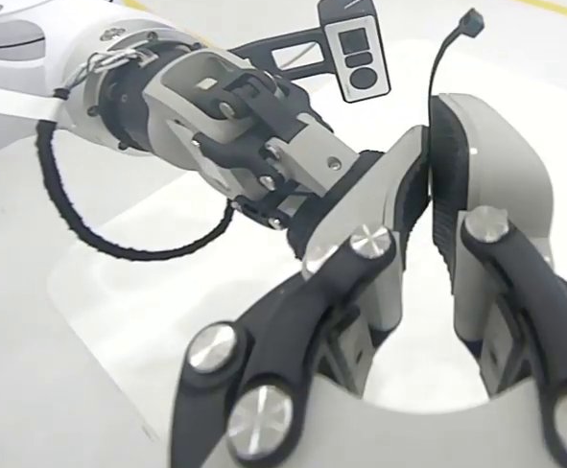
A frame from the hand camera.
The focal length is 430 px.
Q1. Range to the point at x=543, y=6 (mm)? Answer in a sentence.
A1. The point at x=543, y=6 has a depth from the camera of 1864 mm.

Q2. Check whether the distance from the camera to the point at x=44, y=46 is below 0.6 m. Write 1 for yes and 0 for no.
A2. 1

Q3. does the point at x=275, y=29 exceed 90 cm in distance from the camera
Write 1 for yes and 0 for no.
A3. 1

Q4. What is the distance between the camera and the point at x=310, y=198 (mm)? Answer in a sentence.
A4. In this image, the depth of the point at x=310, y=198 is roughly 199 mm.

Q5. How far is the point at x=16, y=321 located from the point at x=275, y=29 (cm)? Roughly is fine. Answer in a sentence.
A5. A string stretched from the point at x=16, y=321 to the point at x=275, y=29 would measure 151 cm.

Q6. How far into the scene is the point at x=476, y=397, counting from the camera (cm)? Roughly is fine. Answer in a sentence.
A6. Looking through the camera, the point at x=476, y=397 is about 35 cm away.

